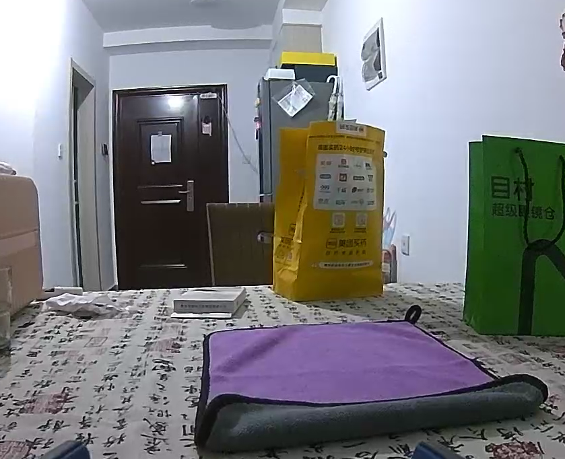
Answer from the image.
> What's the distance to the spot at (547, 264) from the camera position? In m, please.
About 0.619 m from the camera.
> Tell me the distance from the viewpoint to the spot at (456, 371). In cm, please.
It's roughly 47.3 cm from the lens.
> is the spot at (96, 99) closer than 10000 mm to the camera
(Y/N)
Y.
